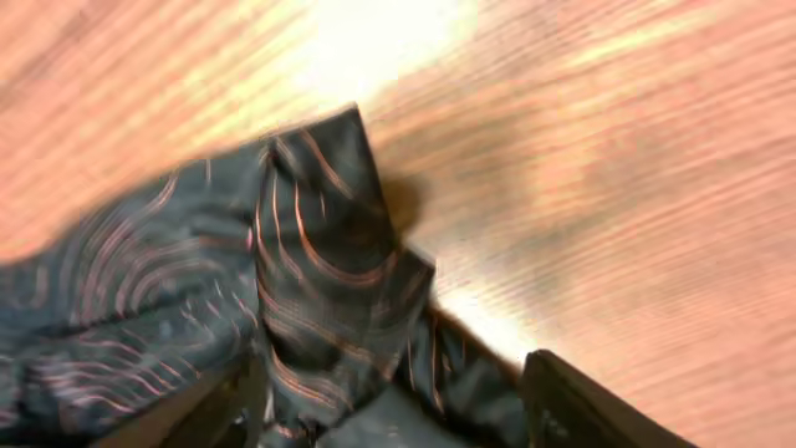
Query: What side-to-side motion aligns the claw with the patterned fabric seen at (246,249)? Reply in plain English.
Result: Should be 2.8 in left.
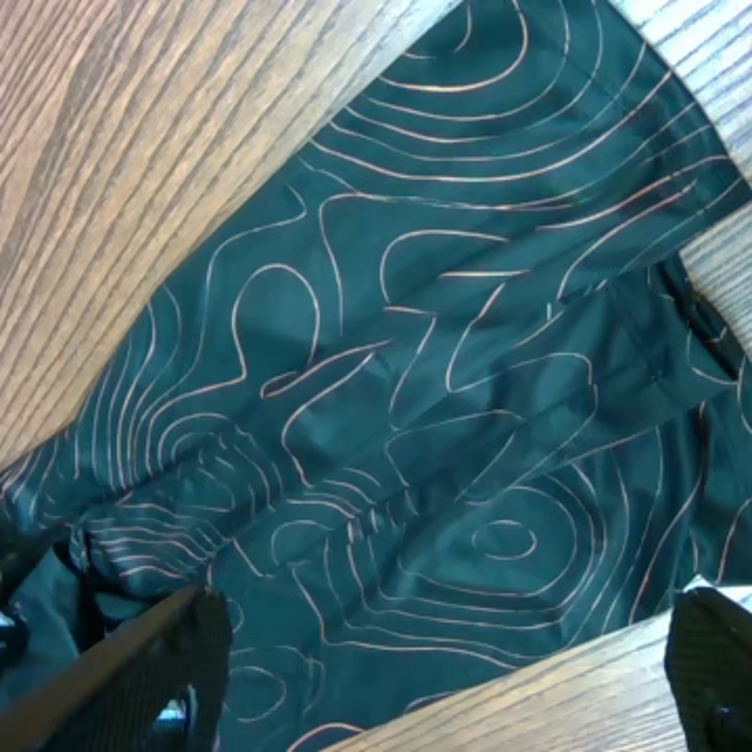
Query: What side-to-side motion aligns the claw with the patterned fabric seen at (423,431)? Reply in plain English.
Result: Should be 0.5 in left.
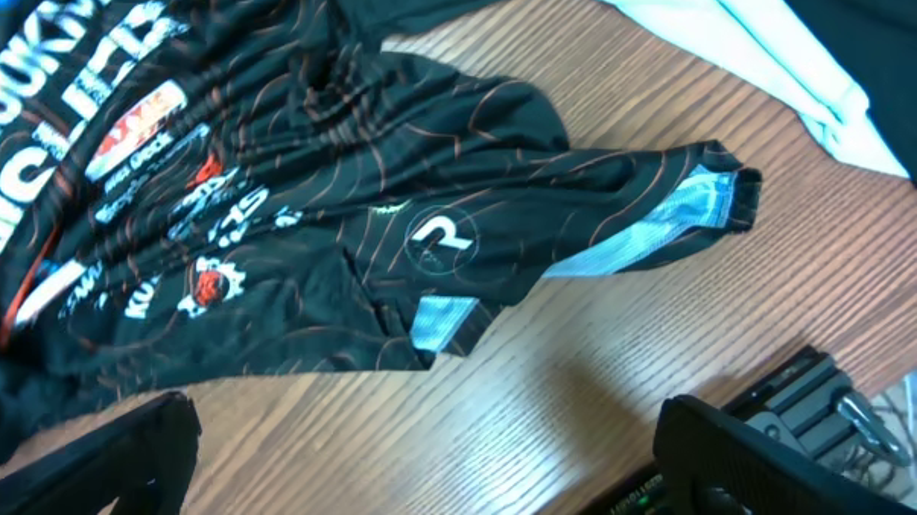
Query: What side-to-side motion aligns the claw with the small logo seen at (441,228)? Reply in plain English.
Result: Should be 0.3 in right.
